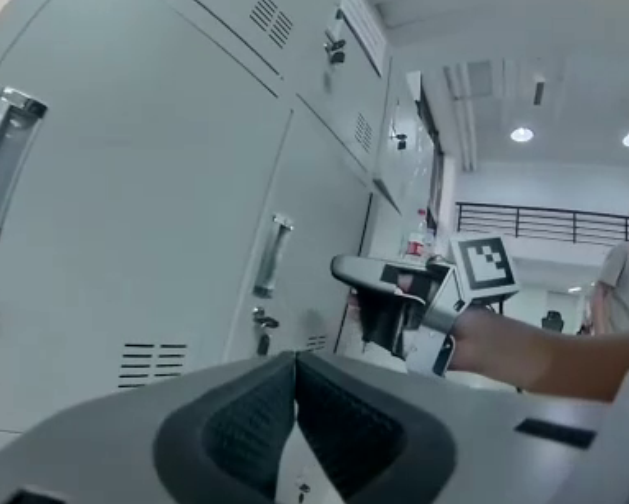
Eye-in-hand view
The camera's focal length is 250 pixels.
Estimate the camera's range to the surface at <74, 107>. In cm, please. ~11.8 centimetres
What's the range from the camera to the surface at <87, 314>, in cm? ~15.4 centimetres
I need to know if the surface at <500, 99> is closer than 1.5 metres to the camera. No
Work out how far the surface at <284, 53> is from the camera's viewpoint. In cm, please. ~28.0 centimetres
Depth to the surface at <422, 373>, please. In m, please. ~0.230 metres
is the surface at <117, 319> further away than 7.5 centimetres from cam Yes
